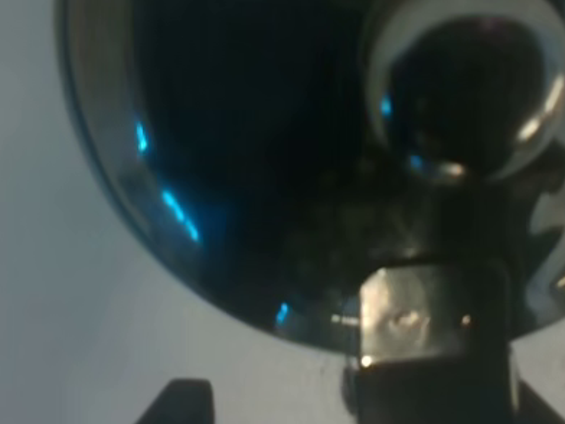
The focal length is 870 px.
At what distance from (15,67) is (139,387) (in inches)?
3.18

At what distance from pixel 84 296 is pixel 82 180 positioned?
1.11 inches

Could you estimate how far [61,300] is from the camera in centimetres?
20.7

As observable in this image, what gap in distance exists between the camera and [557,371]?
0.213m

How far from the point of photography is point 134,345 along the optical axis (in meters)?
0.211

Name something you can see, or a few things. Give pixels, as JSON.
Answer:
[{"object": "loop handle", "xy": [428, 375]}]

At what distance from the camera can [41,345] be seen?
211 mm

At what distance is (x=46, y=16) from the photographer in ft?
0.606

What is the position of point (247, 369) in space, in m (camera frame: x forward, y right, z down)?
(0.213, -0.008, 0.038)

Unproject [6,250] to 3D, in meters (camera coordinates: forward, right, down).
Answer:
(0.203, -0.062, 0.009)

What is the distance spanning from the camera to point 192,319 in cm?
20.9

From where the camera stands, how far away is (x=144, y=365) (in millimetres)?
213

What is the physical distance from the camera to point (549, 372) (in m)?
0.213
